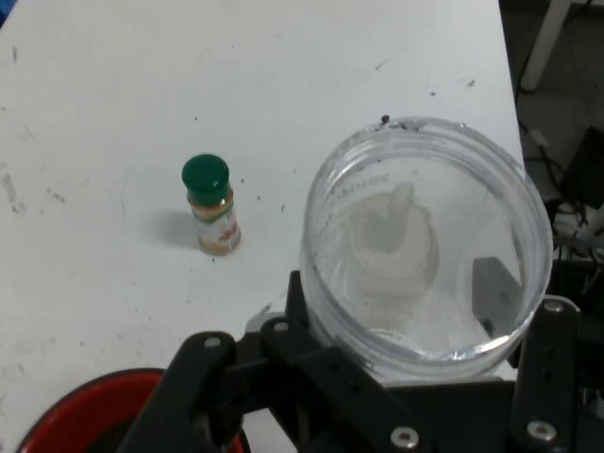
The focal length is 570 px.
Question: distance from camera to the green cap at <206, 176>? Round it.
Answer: 43 cm

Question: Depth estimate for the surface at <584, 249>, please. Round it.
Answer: 111 cm

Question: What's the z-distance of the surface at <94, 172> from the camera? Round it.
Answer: 56 cm

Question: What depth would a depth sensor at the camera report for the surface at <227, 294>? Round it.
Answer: 49 cm

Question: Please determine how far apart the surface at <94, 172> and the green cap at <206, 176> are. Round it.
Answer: 18 cm

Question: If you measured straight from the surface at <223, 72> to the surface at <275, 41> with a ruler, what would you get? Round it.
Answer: 8 cm

